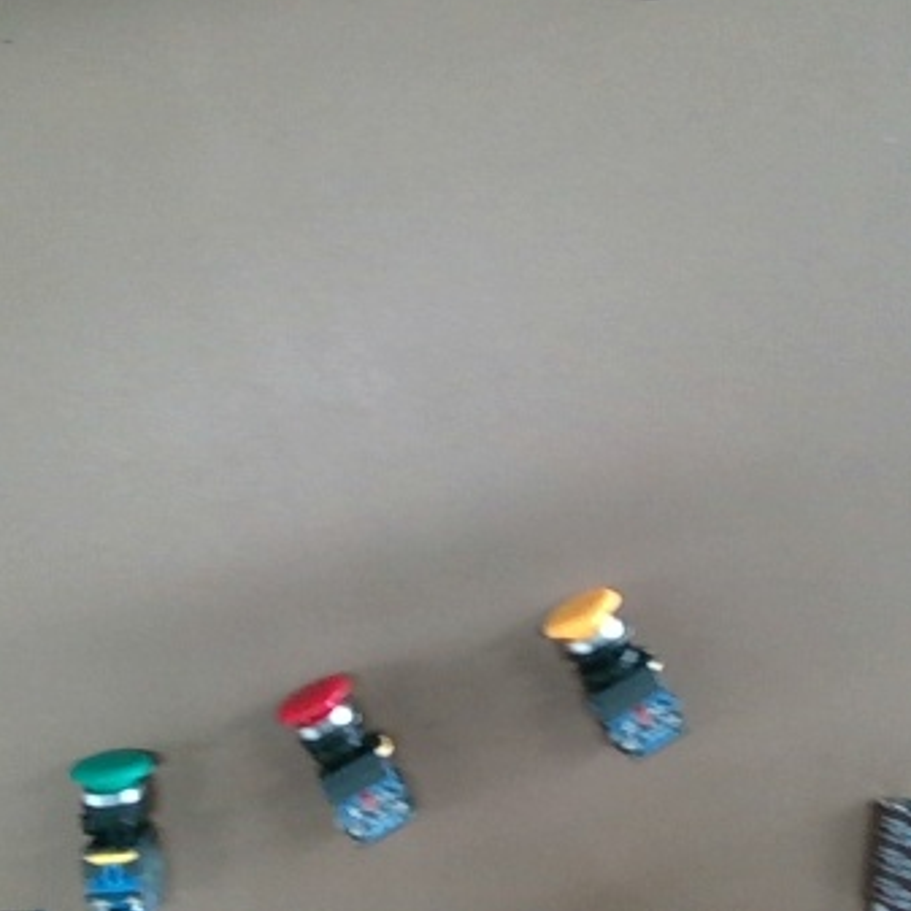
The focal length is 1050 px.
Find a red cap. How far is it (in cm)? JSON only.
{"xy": [312, 704], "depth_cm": 49.6}
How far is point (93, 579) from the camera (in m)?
0.506
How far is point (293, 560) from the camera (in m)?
0.513
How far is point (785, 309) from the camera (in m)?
0.515
